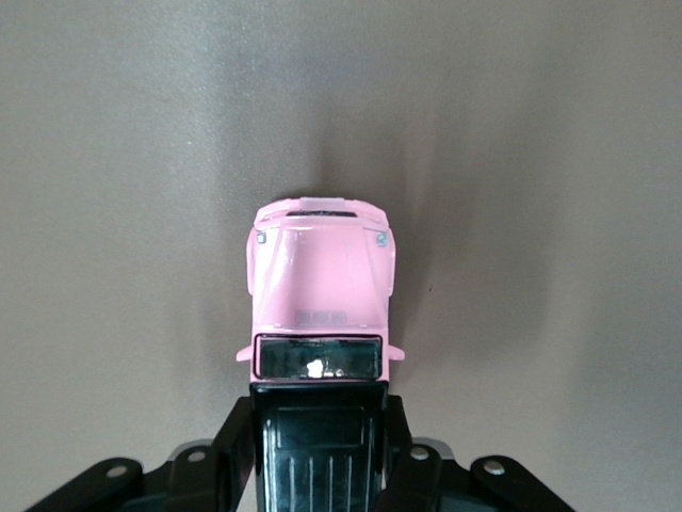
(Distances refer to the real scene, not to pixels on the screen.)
Q1. What is the Euclidean distance between the spot at pixel column 549, row 61 and the spot at pixel column 133, row 293? No need to be exact.
A1. 18 cm

Q2. What is the Euclidean distance between the spot at pixel column 76, row 37 and the spot at pixel column 581, row 18? No need to be exact.
A2. 17 cm

Q3. What is the Euclidean distance between the toy at pixel column 321, row 289 and the spot at pixel column 620, row 238? No need to be exact.
A3. 13 cm

Q4. What is the Euclidean distance between the spot at pixel column 355, row 330 and the spot at pixel column 50, row 111? No need to be exact.
A4. 13 cm

Q5. How much distance separates the camera from the toy at pixel column 321, row 289? No need to be exact.
A5. 13 cm

